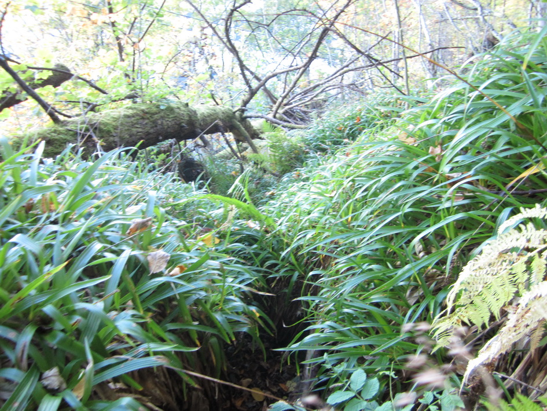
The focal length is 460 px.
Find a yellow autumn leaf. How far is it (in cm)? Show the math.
Pixel: (528, 173)
Edges: (505, 186), (544, 163)
Span in the image = √((544 − 505)² + (186 − 163)²) = 45 px
True span ≈ 12.3 cm
Depth = focal length × true span / span in the image = 460 × 12.3 / 45 = 125.7 cm
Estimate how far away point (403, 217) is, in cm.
150.8
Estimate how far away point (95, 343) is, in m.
1.10
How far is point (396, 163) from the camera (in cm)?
166.1
